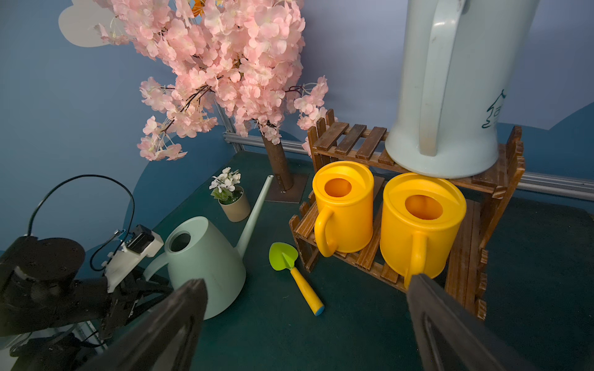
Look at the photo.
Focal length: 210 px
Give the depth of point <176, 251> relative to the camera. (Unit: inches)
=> Roughly 16.2 inches from the viewpoint.
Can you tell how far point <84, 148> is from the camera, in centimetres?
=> 59.3 centimetres.
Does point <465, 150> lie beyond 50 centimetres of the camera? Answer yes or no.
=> No
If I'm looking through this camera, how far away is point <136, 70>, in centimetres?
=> The camera is 66.3 centimetres from point <136, 70>.
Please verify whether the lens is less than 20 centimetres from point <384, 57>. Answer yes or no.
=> No
